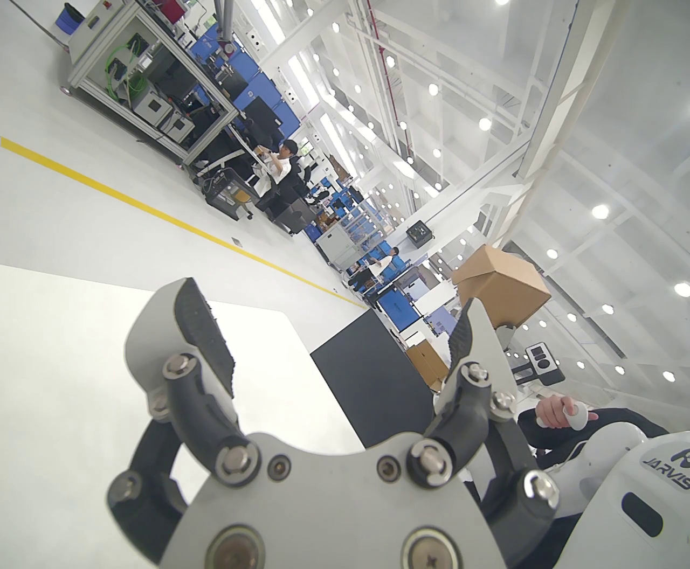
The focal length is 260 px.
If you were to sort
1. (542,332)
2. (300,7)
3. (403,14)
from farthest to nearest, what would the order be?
(542,332)
(300,7)
(403,14)

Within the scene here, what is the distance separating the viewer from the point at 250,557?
44 mm

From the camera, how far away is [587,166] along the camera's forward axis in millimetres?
3408

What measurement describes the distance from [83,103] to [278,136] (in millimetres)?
1797

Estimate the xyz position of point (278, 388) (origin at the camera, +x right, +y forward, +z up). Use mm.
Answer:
(-156, 682, -267)

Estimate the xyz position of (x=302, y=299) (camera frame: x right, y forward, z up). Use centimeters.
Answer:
(-45.2, 337.5, -15.4)

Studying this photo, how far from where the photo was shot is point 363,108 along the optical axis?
6626mm

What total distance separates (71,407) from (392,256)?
5.683m

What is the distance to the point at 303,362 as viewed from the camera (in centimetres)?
87.6

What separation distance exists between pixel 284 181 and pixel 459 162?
3.920m

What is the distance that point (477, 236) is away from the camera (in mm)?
6490

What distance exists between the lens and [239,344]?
0.670 m

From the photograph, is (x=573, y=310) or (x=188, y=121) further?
(x=573, y=310)

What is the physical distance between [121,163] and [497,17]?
4735mm

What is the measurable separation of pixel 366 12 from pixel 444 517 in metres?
6.775

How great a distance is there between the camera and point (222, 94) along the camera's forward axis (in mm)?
2540

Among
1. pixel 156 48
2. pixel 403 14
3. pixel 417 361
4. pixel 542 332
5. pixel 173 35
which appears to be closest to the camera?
pixel 417 361

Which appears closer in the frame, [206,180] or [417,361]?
[417,361]

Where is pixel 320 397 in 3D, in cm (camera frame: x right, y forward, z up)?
(-5.2, 81.2, -34.6)

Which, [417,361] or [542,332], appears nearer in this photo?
[417,361]

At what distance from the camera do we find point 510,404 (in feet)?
0.268

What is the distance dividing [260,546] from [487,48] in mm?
5328

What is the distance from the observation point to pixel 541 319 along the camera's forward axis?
6.057m
